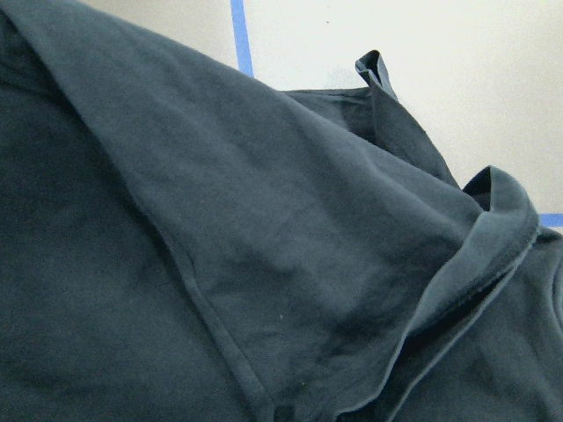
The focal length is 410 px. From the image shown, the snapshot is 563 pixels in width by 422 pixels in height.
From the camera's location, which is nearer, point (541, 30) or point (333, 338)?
point (333, 338)

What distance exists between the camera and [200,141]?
0.540 ft

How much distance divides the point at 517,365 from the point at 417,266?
0.065 metres

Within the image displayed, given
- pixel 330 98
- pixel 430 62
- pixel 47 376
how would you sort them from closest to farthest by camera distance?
pixel 47 376 < pixel 330 98 < pixel 430 62

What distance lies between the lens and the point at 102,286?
179 millimetres

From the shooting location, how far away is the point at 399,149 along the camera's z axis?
24.9cm

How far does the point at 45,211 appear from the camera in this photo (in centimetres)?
18.4

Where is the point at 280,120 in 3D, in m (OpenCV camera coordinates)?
(-0.001, -0.038, 0.173)

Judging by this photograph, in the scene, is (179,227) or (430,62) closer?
(179,227)

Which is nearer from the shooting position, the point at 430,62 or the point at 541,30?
the point at 430,62

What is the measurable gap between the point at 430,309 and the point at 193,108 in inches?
4.84

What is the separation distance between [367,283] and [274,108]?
0.274ft

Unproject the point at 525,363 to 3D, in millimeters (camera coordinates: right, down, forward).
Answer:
(107, 68, 178)

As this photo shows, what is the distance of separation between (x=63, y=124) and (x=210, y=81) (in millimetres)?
69

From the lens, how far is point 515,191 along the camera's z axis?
7.05 inches

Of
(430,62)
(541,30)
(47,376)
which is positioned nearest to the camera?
(47,376)

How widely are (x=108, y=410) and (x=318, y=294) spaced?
97 mm

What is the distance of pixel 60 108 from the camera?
0.177 m

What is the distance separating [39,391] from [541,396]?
20.9cm

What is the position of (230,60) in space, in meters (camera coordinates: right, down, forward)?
(-0.037, -0.107, 0.290)

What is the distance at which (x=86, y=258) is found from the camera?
182mm

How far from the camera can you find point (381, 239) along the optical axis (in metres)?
0.170

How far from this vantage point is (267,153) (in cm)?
17.2
